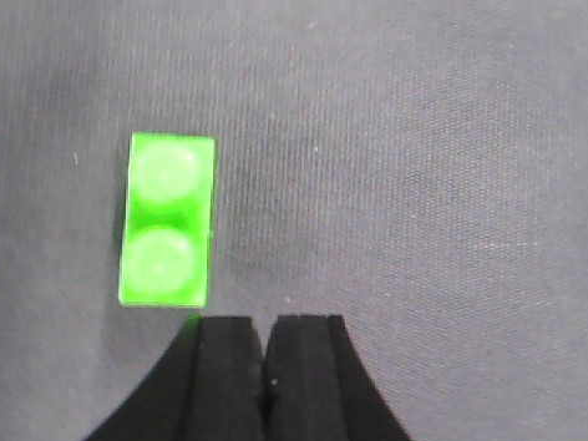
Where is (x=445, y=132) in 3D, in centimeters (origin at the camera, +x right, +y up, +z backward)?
(6.5, 3.8, -26.9)

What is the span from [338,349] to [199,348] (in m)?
0.023

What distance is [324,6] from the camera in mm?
263

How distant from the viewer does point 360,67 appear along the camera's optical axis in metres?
0.265

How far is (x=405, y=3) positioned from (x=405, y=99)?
4.2cm

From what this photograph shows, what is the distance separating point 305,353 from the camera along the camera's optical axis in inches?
3.91

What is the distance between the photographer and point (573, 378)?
273mm

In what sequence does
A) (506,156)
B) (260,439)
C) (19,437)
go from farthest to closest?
(506,156) → (19,437) → (260,439)

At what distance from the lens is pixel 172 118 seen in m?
0.257

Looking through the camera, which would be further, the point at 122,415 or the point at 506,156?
the point at 506,156

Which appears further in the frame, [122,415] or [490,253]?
[490,253]

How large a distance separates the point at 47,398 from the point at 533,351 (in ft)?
0.665

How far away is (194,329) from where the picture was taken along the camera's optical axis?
0.356 ft

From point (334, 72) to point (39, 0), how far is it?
13.0 centimetres

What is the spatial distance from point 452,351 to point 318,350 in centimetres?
18.1

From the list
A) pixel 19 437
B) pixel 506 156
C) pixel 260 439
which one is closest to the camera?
pixel 260 439

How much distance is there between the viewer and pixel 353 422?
0.085m

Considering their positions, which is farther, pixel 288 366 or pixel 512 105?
pixel 512 105

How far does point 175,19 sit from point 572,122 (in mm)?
178

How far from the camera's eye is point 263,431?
83 mm

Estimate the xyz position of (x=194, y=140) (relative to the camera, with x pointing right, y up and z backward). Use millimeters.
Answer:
(-37, 30, -224)

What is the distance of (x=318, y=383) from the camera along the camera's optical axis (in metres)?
0.093

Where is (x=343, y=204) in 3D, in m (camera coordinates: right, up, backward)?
(0.021, 0.007, -0.263)
